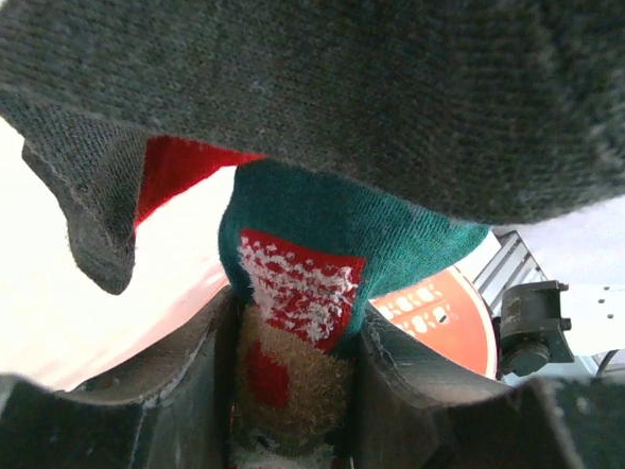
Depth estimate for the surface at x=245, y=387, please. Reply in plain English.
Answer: Roughly 11.3 cm.
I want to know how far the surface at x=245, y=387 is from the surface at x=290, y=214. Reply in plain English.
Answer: It's about 4.7 cm.
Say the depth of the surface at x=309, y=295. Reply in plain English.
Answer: The camera is 10.3 cm from the surface at x=309, y=295.
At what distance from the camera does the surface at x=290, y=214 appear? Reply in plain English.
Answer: Depth: 9.7 cm.
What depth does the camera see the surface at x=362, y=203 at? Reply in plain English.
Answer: That's 9.4 cm.
